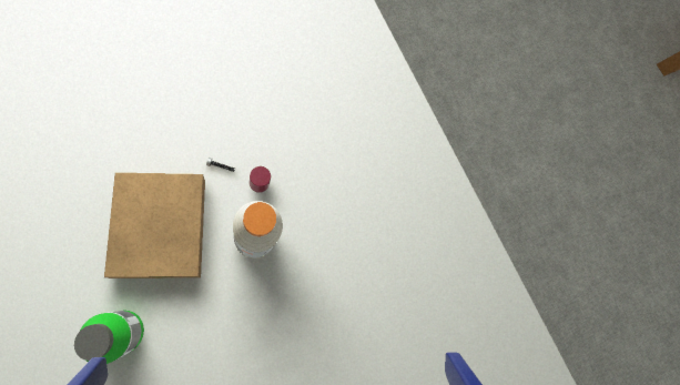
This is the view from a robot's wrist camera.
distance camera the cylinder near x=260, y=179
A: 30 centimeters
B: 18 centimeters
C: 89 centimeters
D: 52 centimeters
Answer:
D: 52 centimeters
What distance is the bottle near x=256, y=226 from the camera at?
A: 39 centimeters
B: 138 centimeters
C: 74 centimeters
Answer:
A: 39 centimeters
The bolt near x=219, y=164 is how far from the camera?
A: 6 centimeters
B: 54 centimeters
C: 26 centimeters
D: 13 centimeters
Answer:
B: 54 centimeters
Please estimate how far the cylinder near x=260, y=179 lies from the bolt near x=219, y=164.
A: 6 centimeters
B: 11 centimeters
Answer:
A: 6 centimeters
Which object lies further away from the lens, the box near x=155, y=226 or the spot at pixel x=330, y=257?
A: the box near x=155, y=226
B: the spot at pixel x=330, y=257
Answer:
B: the spot at pixel x=330, y=257
